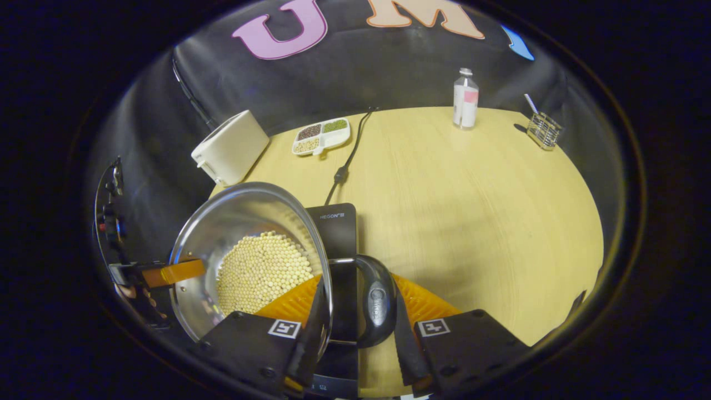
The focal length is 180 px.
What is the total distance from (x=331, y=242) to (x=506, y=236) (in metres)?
0.271

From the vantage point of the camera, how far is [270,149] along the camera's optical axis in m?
0.520

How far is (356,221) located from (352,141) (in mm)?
297

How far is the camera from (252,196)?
0.192m

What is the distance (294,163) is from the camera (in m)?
0.430

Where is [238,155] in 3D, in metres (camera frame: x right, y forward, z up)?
(-0.321, 0.397, 0.151)

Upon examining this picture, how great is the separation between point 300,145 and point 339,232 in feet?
1.150

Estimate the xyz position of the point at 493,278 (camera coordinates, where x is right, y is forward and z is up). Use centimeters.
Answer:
(19.8, 18.0, -12.1)

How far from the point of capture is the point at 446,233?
0.805 feet

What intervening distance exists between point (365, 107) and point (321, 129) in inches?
7.17

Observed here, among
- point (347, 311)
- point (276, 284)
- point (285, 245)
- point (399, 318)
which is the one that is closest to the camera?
point (399, 318)

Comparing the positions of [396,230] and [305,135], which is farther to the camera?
[305,135]

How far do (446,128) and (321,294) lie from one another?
0.490m

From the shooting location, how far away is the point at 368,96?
1.588ft

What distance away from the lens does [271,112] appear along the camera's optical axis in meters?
0.515

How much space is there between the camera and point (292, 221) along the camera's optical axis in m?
0.187

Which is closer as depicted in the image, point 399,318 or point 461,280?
point 399,318

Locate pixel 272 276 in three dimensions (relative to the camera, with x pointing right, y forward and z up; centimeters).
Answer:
(-10.0, 18.3, -9.8)

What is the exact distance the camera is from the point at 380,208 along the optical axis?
30.0 centimetres

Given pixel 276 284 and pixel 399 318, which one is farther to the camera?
pixel 276 284

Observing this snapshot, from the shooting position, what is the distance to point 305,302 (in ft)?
0.314

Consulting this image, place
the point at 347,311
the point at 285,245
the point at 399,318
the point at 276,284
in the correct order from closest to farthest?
the point at 399,318, the point at 347,311, the point at 276,284, the point at 285,245

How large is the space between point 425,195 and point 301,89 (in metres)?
0.522
